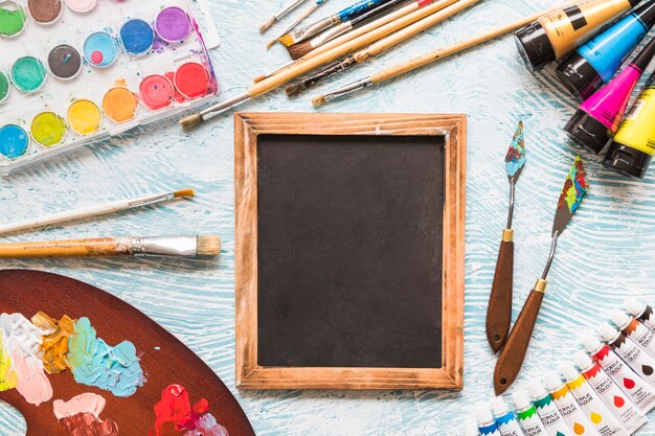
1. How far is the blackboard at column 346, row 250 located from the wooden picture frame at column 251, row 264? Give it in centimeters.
~7.9cm
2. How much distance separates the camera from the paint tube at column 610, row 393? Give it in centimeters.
~86.8cm
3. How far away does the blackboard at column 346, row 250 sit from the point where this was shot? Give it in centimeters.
~86.8cm
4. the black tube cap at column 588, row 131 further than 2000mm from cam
No
